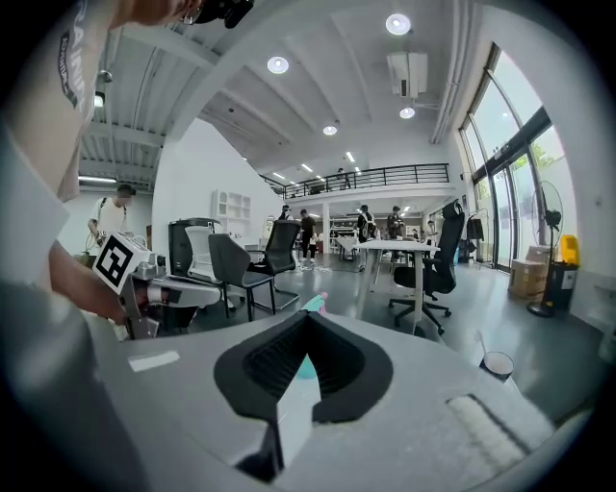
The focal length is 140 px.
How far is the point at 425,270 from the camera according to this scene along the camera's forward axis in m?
0.956

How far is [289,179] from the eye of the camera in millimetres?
8237

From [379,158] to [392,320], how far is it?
5.988 m

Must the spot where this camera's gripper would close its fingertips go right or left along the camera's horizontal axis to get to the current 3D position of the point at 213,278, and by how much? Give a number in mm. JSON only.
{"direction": "left", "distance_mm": 853}

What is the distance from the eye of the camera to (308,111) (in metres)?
4.488

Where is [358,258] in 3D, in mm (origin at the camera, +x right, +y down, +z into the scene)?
(1642, 504, 4680)

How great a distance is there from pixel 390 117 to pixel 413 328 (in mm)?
6598

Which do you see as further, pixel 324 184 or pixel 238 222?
pixel 324 184

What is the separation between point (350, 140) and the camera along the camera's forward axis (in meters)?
5.326

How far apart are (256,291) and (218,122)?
653.8 centimetres

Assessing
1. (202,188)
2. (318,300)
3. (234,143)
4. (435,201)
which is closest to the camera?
(318,300)

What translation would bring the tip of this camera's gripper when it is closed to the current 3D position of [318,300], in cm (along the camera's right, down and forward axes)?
(2.8, 8.0, 21.6)

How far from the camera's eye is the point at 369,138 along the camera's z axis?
4.974m

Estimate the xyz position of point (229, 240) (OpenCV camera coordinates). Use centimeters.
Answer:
(-55.5, -1.5, 94.3)

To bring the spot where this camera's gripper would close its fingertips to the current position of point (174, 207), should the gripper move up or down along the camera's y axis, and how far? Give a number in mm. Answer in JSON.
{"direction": "up", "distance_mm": 725}

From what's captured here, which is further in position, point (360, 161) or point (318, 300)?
point (360, 161)

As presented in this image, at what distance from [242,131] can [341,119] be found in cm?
410.3

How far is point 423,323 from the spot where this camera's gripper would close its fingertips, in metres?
1.518

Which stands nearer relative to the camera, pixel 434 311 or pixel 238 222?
pixel 434 311

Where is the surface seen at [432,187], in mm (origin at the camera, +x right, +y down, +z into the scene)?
(4275, -1911, 3971)

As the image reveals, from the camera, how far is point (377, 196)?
4.889 meters

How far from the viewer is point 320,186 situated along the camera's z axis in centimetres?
630.5

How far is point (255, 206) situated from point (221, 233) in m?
3.235

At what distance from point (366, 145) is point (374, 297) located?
6029mm

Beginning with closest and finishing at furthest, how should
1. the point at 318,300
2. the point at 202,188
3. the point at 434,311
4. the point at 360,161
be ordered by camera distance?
the point at 318,300 < the point at 434,311 < the point at 202,188 < the point at 360,161

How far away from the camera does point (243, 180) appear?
11.621 ft

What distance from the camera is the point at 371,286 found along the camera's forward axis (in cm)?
103.8
